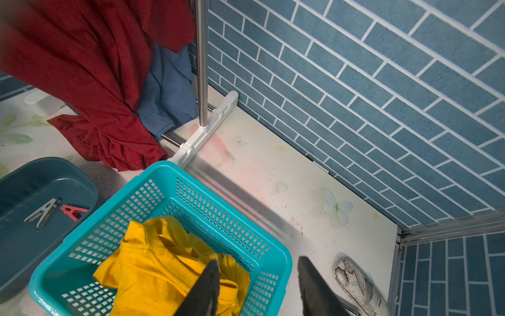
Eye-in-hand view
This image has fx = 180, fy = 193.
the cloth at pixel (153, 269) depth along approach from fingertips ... 0.127 metres
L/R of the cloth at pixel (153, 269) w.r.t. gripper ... left
